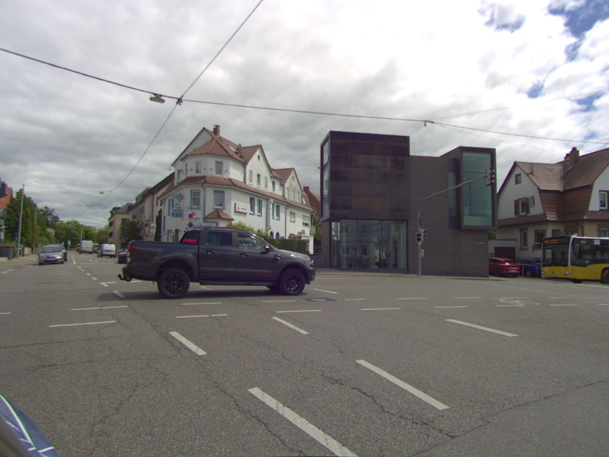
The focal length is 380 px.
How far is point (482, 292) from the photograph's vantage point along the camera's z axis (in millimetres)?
13754

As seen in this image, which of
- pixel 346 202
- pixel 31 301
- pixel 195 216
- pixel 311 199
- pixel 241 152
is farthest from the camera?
pixel 311 199

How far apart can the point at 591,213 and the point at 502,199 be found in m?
8.55

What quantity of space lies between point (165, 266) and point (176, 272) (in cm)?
28

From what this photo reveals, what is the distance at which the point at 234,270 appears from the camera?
1023 centimetres

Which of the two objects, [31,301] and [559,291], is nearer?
[31,301]

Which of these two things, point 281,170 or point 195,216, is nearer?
point 195,216

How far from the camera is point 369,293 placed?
39.7 ft

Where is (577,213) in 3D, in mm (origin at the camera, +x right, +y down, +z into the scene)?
(22229, -1167, 30249)

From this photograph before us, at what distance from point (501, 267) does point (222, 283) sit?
2684 centimetres

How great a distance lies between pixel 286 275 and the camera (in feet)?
35.8

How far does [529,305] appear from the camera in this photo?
10.4 metres

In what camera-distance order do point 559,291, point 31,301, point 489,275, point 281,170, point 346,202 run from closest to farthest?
point 31,301, point 559,291, point 346,202, point 489,275, point 281,170

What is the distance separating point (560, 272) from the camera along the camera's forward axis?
2335 cm

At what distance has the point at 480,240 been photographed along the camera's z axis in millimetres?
28788

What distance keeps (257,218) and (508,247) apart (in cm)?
2553

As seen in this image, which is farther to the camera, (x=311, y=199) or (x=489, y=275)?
(x=311, y=199)

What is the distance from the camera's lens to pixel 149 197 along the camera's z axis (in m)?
63.3

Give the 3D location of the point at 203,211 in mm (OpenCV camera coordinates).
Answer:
(-9523, -1525, 36104)

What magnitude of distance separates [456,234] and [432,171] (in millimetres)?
4951

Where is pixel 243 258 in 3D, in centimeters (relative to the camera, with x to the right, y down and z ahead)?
(-164, 78, 1033)

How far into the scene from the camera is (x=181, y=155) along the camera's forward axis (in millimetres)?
41059

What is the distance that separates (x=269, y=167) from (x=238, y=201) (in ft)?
28.6
